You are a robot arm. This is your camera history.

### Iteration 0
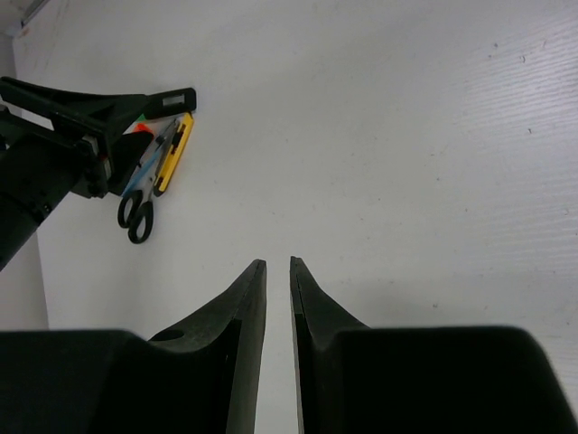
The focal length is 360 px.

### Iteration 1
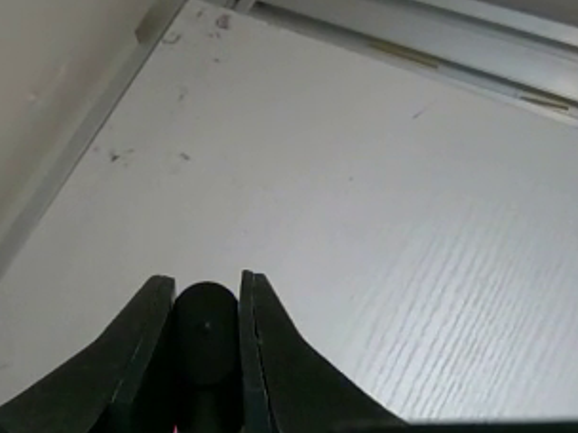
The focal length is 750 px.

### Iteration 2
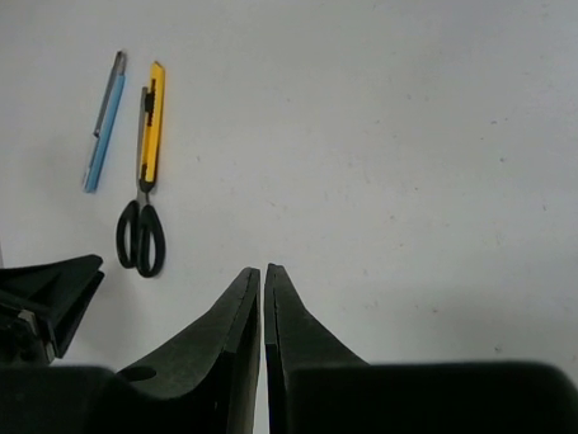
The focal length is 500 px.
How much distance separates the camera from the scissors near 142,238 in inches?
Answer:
Roughly 16.6 inches from the viewpoint.
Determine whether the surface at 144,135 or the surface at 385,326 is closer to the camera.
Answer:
The closer one is the surface at 385,326.
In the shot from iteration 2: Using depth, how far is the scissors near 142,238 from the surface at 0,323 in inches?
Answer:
Roughly 4.8 inches in a straight line.
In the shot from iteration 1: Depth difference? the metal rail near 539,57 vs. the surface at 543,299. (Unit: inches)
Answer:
2.2 inches farther.
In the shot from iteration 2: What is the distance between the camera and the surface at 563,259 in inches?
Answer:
Estimated at 8.6 inches.
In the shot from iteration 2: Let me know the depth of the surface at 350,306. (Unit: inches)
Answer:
About 11.7 inches from the camera.
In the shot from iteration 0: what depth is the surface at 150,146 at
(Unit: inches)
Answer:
About 16.4 inches.
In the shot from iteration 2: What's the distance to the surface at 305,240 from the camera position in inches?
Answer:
About 12.4 inches from the camera.
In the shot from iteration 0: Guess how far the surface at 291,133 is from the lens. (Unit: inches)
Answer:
Roughly 12.4 inches.
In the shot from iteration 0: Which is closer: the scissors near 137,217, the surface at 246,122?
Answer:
The nearer one is the surface at 246,122.
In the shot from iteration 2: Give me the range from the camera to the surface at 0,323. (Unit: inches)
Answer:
Maybe 13.9 inches.
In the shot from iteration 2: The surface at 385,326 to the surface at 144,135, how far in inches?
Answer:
Around 9.6 inches.
